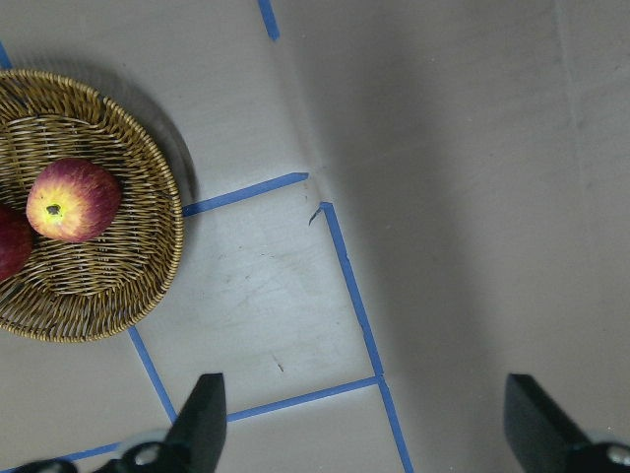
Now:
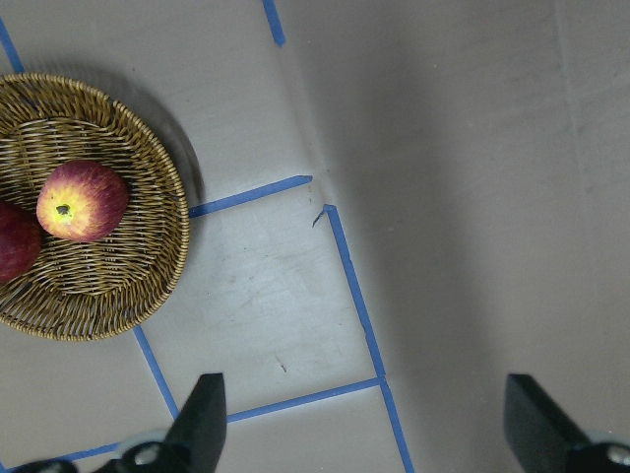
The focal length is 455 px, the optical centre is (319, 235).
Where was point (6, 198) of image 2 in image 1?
out of view
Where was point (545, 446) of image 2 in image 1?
on the gripper
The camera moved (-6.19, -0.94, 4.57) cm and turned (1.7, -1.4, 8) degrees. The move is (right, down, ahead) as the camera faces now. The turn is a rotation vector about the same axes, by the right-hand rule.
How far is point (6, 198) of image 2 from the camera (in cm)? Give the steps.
Same point in image 1: out of view, so can't triangulate
Depth by eye ~ 37.4 cm
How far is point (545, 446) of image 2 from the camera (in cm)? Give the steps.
Same point in image 1: it moves with the camera, so can't triangulate
Depth by eye ~ 11.8 cm
